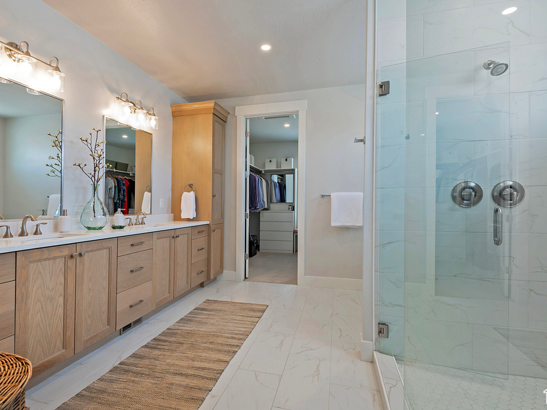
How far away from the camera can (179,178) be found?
11.8 ft

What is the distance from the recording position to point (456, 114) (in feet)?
2.81

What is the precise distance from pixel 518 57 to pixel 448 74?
29 cm

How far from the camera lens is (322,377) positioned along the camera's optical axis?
5.50 ft

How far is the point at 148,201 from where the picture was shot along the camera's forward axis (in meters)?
3.15

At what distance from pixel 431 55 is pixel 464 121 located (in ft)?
1.18

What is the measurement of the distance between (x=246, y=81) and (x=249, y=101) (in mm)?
490

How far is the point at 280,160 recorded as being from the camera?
6585 millimetres

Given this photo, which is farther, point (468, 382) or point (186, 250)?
point (186, 250)

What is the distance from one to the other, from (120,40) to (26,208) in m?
1.62

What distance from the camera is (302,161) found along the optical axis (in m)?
3.69

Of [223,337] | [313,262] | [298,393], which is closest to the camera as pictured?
[298,393]

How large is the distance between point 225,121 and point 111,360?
3.03 metres

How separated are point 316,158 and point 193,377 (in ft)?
9.05

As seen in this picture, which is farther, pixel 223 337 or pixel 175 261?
pixel 175 261

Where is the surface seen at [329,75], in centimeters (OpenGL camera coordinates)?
(63, 146, -327)

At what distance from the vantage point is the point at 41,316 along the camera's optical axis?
4.78ft

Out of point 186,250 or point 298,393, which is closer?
point 298,393

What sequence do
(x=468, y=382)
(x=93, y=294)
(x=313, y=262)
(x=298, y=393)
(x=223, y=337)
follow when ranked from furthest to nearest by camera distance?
(x=313, y=262)
(x=223, y=337)
(x=93, y=294)
(x=298, y=393)
(x=468, y=382)

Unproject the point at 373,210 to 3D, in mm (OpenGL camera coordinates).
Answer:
(652, -35, -1904)

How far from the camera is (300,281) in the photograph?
365cm

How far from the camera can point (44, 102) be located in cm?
198

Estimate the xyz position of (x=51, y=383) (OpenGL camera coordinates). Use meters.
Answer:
(-1.23, -0.98, -1.53)
